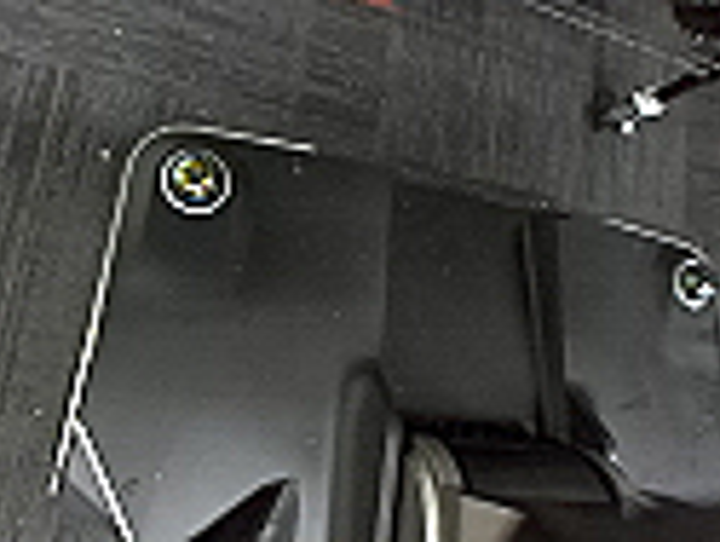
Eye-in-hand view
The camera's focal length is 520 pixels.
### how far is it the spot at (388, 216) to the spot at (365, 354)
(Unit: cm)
Somewhere around 13.2 cm.

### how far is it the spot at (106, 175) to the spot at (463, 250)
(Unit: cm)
Somewhere around 45.6 cm.

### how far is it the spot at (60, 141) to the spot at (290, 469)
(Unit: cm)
Somewhere around 51.6 cm.

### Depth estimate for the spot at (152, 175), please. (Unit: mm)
I'd say 416 mm.

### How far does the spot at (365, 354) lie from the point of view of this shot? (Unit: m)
Looks like 0.437 m.

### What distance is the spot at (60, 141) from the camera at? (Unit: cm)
Approximately 64.6 cm.

